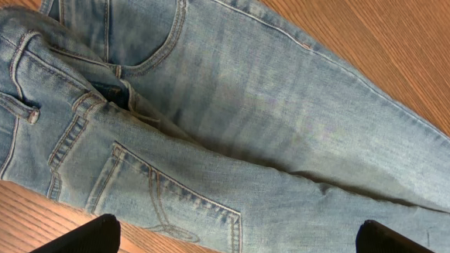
The TCP must translate sideways to align with the denim at x=226, y=139, by 15 millimeters to the left.
The off-center distance of the back pocket at x=136, y=193 from the gripper centerline is 96 millimeters to the left.
The camera is separated from the denim at x=226, y=139 by 288 millimeters.
